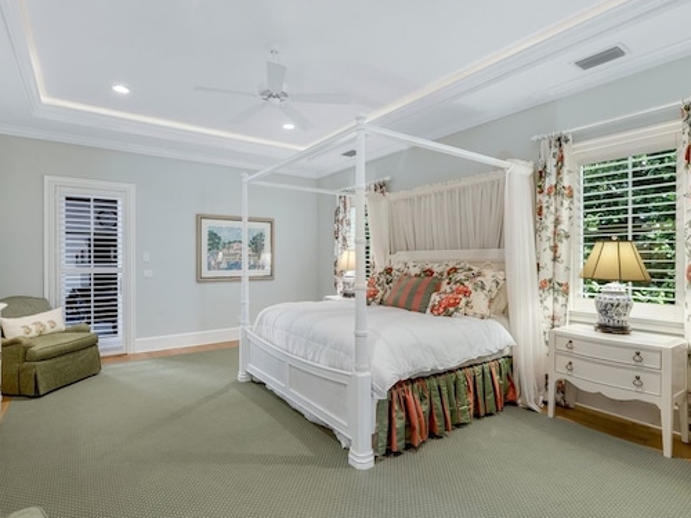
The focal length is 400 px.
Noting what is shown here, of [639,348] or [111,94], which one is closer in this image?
[639,348]

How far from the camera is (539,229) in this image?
3715 millimetres

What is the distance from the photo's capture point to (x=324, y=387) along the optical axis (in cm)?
289

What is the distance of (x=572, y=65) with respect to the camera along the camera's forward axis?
3177 mm

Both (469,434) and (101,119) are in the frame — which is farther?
(101,119)

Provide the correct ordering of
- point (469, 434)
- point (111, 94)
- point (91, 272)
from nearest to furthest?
point (469, 434) → point (111, 94) → point (91, 272)

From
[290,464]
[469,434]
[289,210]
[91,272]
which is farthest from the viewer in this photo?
[289,210]

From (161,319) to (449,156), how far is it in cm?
426

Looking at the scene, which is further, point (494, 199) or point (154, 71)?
point (494, 199)

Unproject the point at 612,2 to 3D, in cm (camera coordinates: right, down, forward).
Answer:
(167, -162, 262)

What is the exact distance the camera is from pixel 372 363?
263cm

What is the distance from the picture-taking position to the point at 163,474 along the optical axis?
7.61 ft

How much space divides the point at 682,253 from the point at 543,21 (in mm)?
1911

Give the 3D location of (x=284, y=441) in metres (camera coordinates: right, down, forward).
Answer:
(-0.44, 1.29, 2.81)

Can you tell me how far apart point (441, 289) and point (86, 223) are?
4.30 meters

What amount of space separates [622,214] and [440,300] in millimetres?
1565

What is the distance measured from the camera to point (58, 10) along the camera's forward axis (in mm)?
2422

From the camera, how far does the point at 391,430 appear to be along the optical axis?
106 inches

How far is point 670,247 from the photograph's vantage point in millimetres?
3115

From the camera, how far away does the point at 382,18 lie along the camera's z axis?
8.70 feet

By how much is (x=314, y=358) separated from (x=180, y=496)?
1228mm

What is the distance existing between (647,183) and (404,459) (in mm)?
2751

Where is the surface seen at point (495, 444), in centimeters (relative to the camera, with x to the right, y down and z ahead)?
(103, 129, 288)
